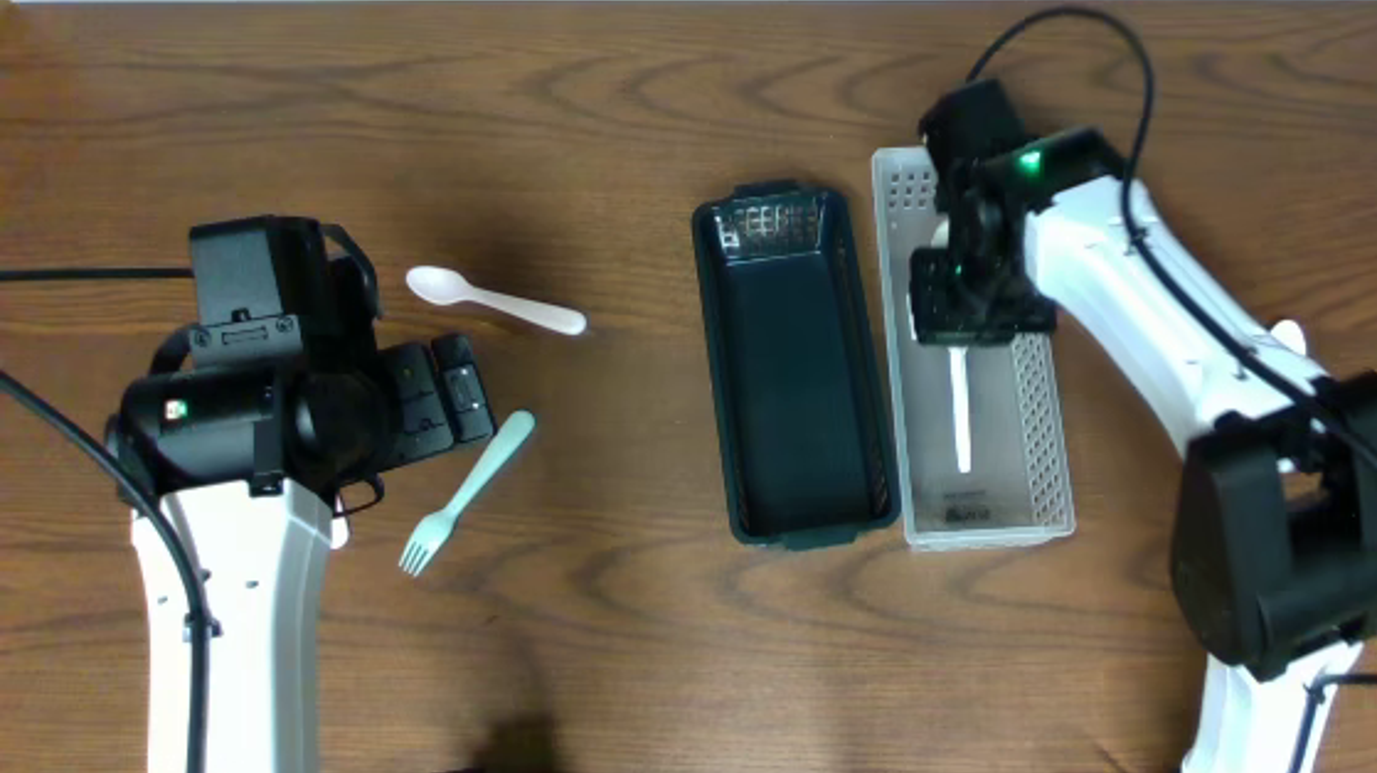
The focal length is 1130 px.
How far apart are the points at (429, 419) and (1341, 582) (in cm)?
47.7
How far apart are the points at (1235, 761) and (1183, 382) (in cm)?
23.9
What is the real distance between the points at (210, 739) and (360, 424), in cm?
19.5
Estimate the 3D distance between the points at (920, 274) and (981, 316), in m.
0.056
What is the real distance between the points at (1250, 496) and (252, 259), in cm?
45.3
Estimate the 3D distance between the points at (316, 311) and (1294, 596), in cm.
47.4
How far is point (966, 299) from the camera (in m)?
0.768
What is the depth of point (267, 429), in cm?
45.3
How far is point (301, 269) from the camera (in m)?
0.539
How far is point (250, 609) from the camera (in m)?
0.428
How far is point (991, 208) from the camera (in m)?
0.632
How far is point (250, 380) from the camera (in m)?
0.463
